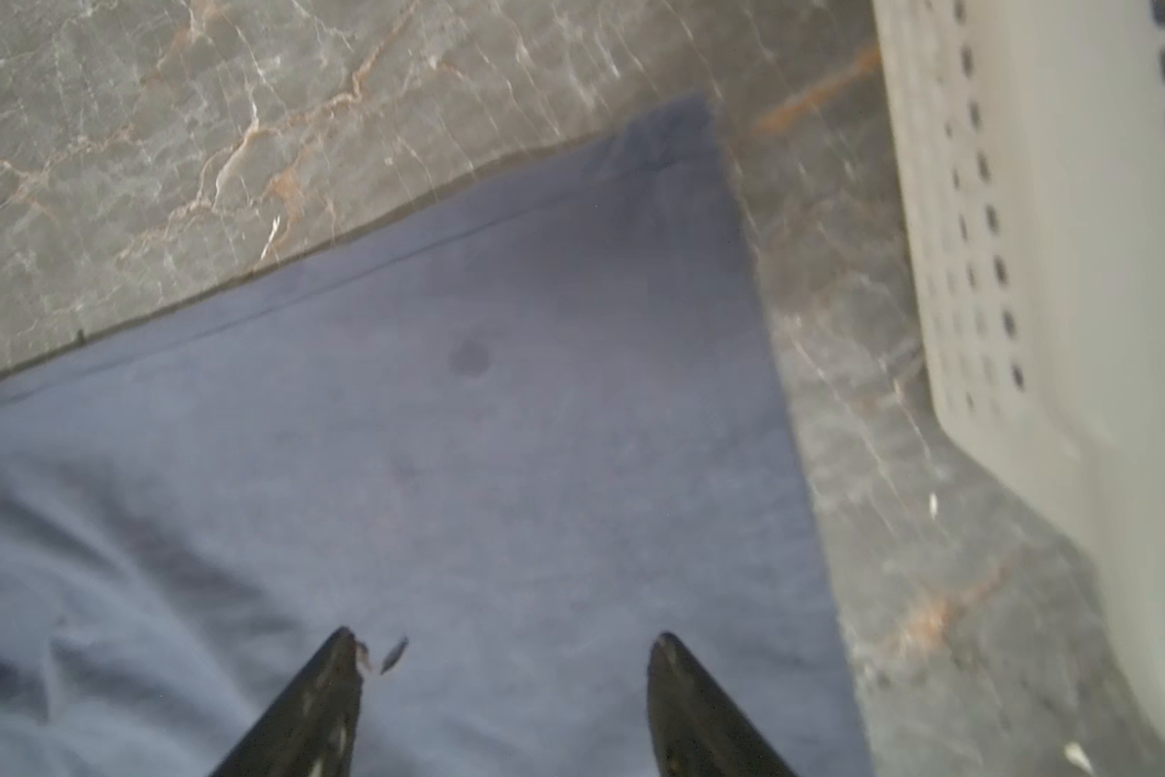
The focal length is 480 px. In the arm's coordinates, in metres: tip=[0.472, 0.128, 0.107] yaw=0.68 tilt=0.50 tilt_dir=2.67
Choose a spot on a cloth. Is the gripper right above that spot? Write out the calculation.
Cloth: at (460, 440)
Going straight down, the gripper lands at: (558, 515)
Error right in the picture ≈ -0.039 m
Error up in the picture ≈ 0.026 m
Picture right, in the arm's axes = (cos(yaw), sin(yaw)) = (cos(0.68), sin(0.68)) = (0.778, 0.629)
Picture up, in the arm's axes = (-sin(yaw), cos(yaw)) = (-0.629, 0.778)
Move = error right * picture right + error up * picture up = -0.039 * (0.778, 0.629) + 0.026 * (-0.629, 0.778) = (-0.047, -0.004) m
Target = tip + move = (0.472, 0.128) + (-0.047, -0.004) = (0.425, 0.124) m
Distance to move = sqrt((-0.047)^2 + (-0.004)^2) = 0.047 m
Lined up (within 0.02 m)? 0.047 >= 0.02, so no
